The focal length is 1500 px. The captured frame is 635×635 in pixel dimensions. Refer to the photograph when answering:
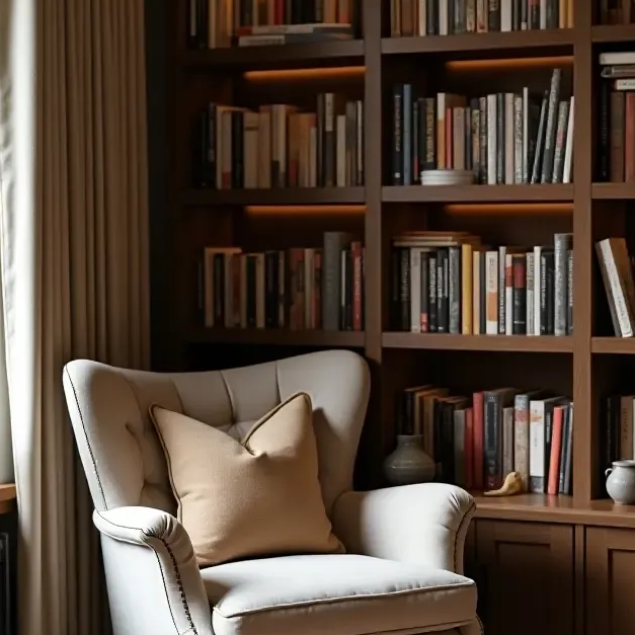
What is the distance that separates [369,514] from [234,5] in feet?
5.28

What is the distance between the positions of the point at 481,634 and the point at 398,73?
162 centimetres

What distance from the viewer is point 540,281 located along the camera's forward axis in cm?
411

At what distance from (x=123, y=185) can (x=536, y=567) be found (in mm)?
1527

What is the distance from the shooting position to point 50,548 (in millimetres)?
3812

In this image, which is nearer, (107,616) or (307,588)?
(307,588)

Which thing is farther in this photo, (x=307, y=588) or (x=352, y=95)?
(x=352, y=95)

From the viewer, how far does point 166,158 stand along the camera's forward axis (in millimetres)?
4486

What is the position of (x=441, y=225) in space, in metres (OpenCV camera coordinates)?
(0.37, -0.28, 4.53)

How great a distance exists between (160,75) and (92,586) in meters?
1.56

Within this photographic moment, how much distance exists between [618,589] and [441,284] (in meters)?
0.98

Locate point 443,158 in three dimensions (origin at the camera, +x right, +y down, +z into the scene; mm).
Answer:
(354, -448, 4227)

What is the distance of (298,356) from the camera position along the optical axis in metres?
4.22

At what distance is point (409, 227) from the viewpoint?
14.4 feet

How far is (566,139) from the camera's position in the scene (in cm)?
405

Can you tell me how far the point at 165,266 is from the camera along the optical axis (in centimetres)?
451

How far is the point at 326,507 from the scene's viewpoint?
4.03m

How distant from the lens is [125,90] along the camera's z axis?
4170 millimetres

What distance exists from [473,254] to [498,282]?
0.35ft

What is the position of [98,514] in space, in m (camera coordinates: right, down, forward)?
(-0.54, 0.49, 3.71)
